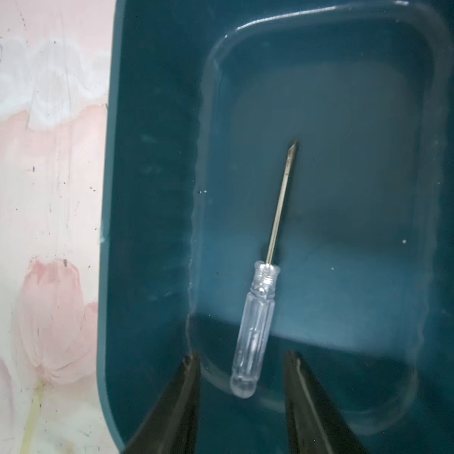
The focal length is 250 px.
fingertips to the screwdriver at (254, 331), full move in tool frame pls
0.008 m to the right; 0.039 m down; 0.050 m forward

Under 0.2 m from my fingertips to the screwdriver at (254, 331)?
yes

